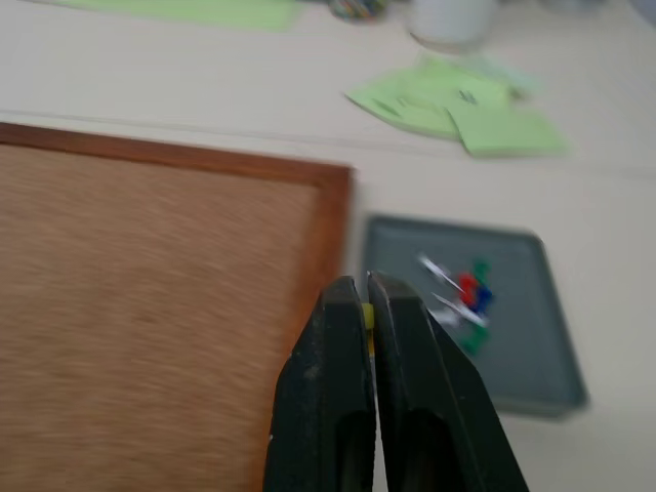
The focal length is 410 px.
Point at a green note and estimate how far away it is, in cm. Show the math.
Location: (490, 130)
Opposite edges: (457, 127), (563, 140)
Apparent size = √((563 - 457)² + (140 - 127)²) = 107 px
Real size ≈ 8.0 cm
Distance from the camera = focal length × real size / apparent size = 410 × 8.0 / 107 = 30.7 cm
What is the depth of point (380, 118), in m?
0.304
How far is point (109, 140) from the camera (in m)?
0.241
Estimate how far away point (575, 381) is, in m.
0.167
